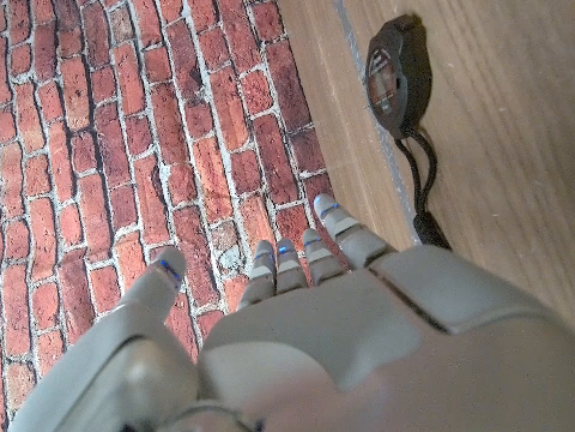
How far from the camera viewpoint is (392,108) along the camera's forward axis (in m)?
0.20

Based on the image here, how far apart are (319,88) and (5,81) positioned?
77.6cm

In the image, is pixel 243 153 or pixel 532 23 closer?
pixel 532 23

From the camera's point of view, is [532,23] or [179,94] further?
[179,94]

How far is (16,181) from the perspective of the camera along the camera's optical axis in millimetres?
548

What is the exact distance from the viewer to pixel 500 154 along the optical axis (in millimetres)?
151

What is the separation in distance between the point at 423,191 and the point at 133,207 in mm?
533

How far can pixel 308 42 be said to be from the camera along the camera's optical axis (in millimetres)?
439

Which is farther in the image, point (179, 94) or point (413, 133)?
point (179, 94)

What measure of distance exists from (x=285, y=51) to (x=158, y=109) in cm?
30.0

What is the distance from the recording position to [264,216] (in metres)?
0.53

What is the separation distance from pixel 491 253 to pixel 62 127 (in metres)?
0.78

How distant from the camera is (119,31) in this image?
0.61 meters

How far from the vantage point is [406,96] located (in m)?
0.19

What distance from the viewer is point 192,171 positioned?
0.55 metres

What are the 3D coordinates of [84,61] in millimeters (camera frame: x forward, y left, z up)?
(594, 494, 345)

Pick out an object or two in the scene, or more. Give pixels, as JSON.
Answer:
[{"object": "coiled black power cable", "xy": [397, 78]}]

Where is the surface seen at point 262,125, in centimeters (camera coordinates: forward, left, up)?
(56.2, 5.5, 17.3)
